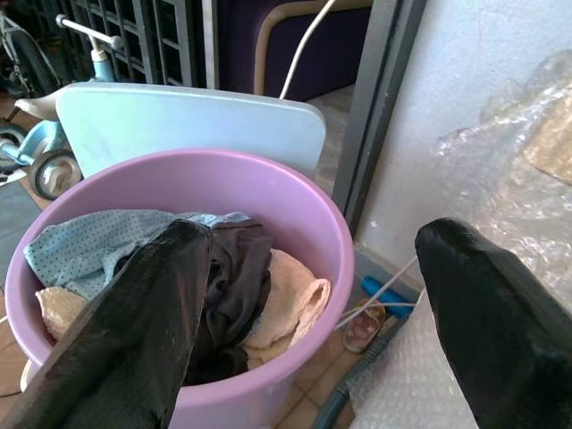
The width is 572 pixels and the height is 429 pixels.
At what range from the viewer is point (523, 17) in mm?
582

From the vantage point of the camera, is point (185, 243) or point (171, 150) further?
point (171, 150)

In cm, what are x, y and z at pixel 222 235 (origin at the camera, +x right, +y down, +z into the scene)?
(-7.0, 2.7, 38.8)

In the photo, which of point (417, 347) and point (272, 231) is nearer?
point (417, 347)

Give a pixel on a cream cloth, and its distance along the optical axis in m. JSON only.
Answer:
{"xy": [286, 303], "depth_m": 0.380}

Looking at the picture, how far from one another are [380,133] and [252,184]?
0.427m

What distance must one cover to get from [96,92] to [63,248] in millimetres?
234

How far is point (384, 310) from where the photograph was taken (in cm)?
87.1

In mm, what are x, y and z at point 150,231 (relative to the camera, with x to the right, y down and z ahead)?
(-173, 26, 457)

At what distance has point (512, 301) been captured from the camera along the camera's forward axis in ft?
0.212

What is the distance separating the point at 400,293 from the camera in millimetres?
934

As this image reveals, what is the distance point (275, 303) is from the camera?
1.232 feet

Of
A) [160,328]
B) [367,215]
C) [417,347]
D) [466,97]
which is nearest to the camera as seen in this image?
[160,328]

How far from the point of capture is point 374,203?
0.936 m

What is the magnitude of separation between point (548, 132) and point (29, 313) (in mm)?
375

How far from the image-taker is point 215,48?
1226 mm

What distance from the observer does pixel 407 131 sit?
0.806 metres

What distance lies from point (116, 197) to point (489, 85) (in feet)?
2.147
